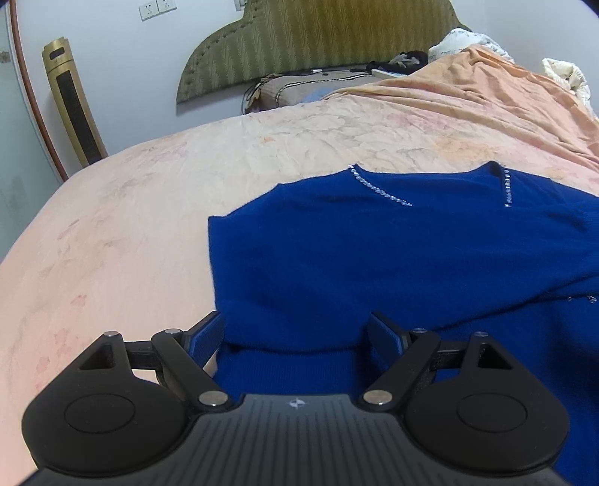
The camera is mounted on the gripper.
<question>Please determine how far apart the blue sweater at (393, 262) and the olive headboard at (318, 41) are. I need it in millimetres.</question>
<answer>1401</answer>
<question>Depth-wise, the pink bedspread at (150, 209) or the olive headboard at (318, 41): which comes first?</question>
<answer>pink bedspread</answer>
<question>Is the surface at (148, 360) more distant from the camera than 200 mm? Write 1 for yes and 0 for no.</question>
<answer>0</answer>
<question>Work out how far the surface at (462, 256) is from the camera's viewpoint. I need it in millimetres.</question>
<answer>193</answer>
<question>Along the viewing direction, how far away is the surface at (517, 187)? I need it in millimetres.</question>
<answer>247</answer>
